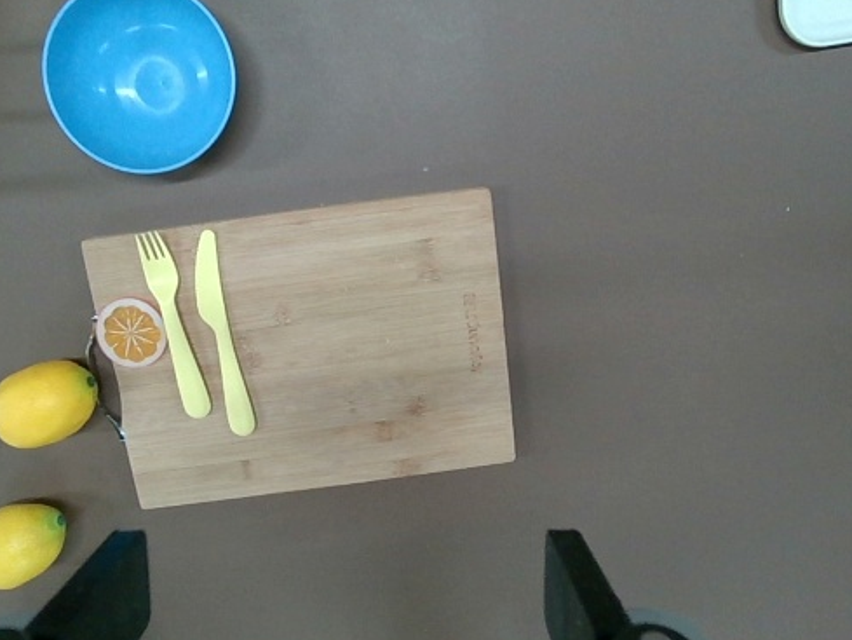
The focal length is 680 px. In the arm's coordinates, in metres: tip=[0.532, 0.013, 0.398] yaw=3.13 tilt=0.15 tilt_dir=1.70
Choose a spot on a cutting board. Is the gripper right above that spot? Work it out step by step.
Cutting board: pixel (363, 307)
Going straight down, the gripper lands at: (367, 254)
Error right in the picture: about -0.004 m
Error up in the picture: about -0.044 m
Picture right, in the arm's axes = (cos(yaw), sin(yaw)) = (cos(3.13), sin(3.13)) = (-1.000, 0.012)
Picture up, in the arm's axes = (-sin(yaw), cos(yaw)) = (-0.012, -1.000)
Move = error right * picture right + error up * picture up = -0.004 * (-1.000, 0.012) + (-0.044) * (-0.012, -1.000) = (0.005, 0.044) m
New position = tip + move = (0.532, 0.013) + (0.005, 0.044) = (0.537, 0.057) m
Length of the move = sqrt(0.005^2 + 0.044^2) = 0.044 m
Lined up (within 0.02 m)? 0.044 >= 0.02, so no
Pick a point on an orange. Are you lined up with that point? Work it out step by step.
Orange: pixel (131, 335)
Going straight down, the gripper lands at: (367, 254)
Error right in the picture: about -0.193 m
Error up in the picture: about -0.061 m
Picture right, in the arm's axes = (cos(yaw), sin(yaw)) = (cos(3.13), sin(3.13)) = (-1.000, 0.012)
Picture up, in the arm's axes = (-sin(yaw), cos(yaw)) = (-0.012, -1.000)
Move = error right * picture right + error up * picture up = -0.193 * (-1.000, 0.012) + (-0.061) * (-0.012, -1.000) = (0.194, 0.059) m
New position = tip + move = (0.532, 0.013) + (0.194, 0.059) = (0.726, 0.072) m
Length of the move = sqrt(0.194^2 + 0.059^2) = 0.203 m
Lined up (within 0.02 m)? 0.203 >= 0.02, so no
